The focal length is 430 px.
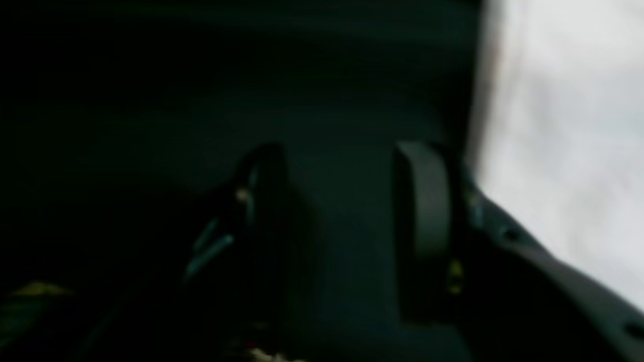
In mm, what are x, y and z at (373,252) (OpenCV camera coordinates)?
(18, 25, 148)

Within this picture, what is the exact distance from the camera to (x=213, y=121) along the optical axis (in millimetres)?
167

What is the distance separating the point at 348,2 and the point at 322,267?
101 mm

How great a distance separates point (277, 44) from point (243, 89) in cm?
2.2

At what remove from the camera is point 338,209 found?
0.152m

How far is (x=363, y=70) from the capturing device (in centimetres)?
16.1

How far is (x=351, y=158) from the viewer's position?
0.509 ft

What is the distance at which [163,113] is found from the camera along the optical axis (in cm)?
17.1

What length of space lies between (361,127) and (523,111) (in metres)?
0.058

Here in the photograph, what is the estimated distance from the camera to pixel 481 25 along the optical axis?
0.156m

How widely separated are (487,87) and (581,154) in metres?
0.040

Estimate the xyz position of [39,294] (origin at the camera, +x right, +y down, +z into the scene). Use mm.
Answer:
(-105, 42, 165)

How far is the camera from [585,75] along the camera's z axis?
146mm

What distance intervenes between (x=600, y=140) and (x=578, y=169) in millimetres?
13

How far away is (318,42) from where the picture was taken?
166 millimetres

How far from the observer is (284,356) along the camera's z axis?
0.480 ft

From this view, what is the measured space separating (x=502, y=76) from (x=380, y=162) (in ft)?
0.176

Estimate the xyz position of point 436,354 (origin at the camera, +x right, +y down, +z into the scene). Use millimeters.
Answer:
(38, 58, 139)
